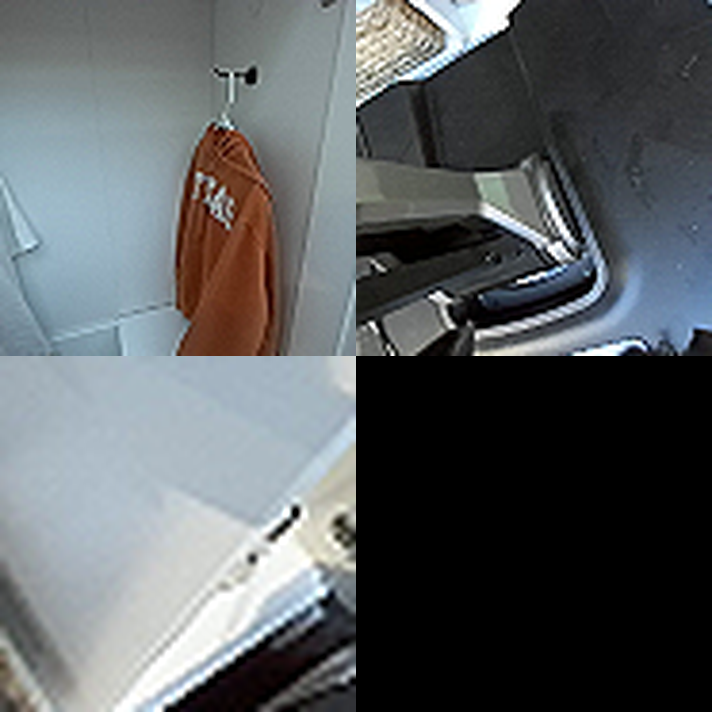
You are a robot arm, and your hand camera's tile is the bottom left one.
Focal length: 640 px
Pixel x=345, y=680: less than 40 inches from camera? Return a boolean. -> true
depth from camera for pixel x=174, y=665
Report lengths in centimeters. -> around 78.0 centimeters
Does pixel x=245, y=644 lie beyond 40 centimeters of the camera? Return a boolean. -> true
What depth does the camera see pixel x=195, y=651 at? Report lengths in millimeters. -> around 797 millimeters
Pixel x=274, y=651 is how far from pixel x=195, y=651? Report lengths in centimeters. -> around 14.2 centimeters
